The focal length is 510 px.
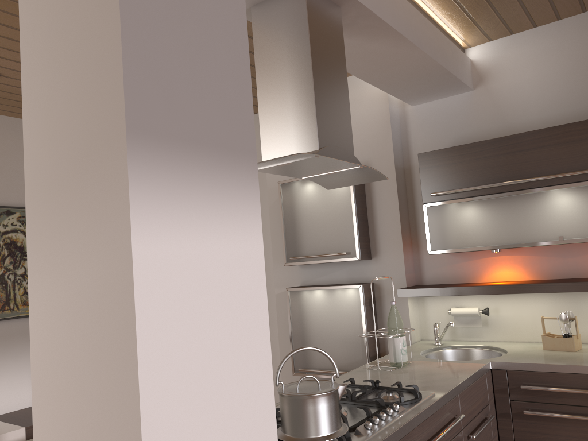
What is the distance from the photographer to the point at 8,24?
2.44 metres

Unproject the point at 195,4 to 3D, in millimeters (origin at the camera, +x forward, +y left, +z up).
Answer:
(1204, 233, 511)

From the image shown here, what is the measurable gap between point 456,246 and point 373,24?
1.34 metres

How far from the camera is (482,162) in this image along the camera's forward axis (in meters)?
2.78

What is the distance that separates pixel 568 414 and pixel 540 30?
2068 mm

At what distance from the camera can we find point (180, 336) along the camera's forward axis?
1.05m

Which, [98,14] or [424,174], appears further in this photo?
[424,174]

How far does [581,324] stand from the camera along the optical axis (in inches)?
109

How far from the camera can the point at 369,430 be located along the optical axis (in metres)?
1.60

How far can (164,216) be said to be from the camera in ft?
3.46

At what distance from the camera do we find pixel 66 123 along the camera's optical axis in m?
1.13

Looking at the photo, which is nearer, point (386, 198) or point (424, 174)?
point (424, 174)

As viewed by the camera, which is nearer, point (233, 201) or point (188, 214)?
point (188, 214)

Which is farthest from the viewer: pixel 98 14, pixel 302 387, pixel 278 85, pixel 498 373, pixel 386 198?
pixel 386 198

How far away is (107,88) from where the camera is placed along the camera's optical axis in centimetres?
104

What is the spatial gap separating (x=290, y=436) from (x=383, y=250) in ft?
6.46

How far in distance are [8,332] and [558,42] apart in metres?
3.98

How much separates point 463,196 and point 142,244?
7.30 feet

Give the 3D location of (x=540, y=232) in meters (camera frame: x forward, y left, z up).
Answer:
(2.61, -1.26, -0.06)

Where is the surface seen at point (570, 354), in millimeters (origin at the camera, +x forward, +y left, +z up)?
(2514, -1365, -662)

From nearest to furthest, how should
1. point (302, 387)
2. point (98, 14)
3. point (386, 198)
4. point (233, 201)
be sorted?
point (98, 14) < point (233, 201) < point (302, 387) < point (386, 198)

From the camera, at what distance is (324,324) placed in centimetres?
335

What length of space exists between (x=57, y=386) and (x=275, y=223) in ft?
9.00
